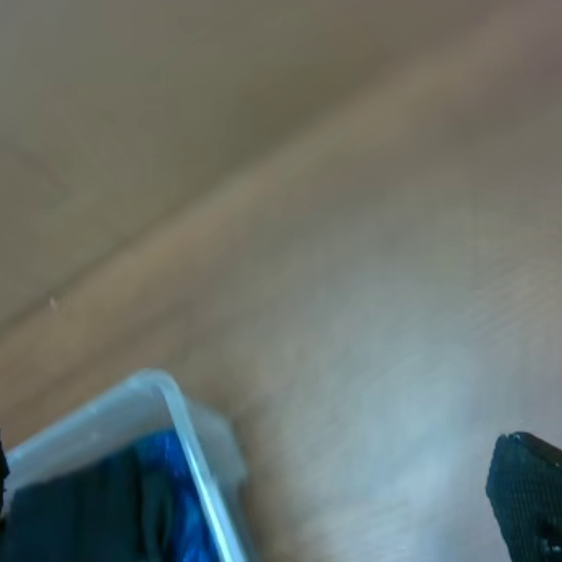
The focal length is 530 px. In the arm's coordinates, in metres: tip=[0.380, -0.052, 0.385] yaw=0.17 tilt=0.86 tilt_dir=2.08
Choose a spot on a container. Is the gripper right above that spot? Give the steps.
Container: at (144, 407)
Where the gripper would land: (423, 470)
Error right in the image ≈ -0.211 m
Error up in the image ≈ 0.048 m
Image right, in the arm's axes = (cos(yaw), sin(yaw)) = (cos(0.17), sin(0.17)) = (0.986, 0.169)
Image up, in the arm's axes = (-sin(yaw), cos(yaw)) = (-0.169, 0.986)
Move = error right · image right + error up · image up = -0.211 · (0.986, 0.169) + 0.048 · (-0.169, 0.986) = (-0.216, 0.012) m
Target = tip + move = (0.380, -0.052) + (-0.216, 0.012) = (0.164, -0.040) m
Distance to move = √((-0.216)² + 0.012²) = 0.216 m
Lined up (within 0.02 m)? 0.216 ≥ 0.02, so no
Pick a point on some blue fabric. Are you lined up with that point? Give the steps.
Blue fabric: at (159, 447)
Where the gripper would land: (423, 470)
Error right in the image ≈ -0.196 m
Error up in the image ≈ 0.016 m
Image right, in the arm's axes = (cos(yaw), sin(yaw)) = (cos(0.17), sin(0.17)) = (0.986, 0.169)
Image up, in the arm's axes = (-sin(yaw), cos(yaw)) = (-0.169, 0.986)
Move = error right · image right + error up · image up = -0.196 · (0.986, 0.169) + 0.016 · (-0.169, 0.986) = (-0.196, -0.017) m
Target = tip + move = (0.380, -0.052) + (-0.196, -0.017) = (0.184, -0.069) m
Distance to move = √((-0.196)² + (-0.017)²) = 0.197 m
Lined up (within 0.02 m)? 0.197 ≥ 0.02, so no
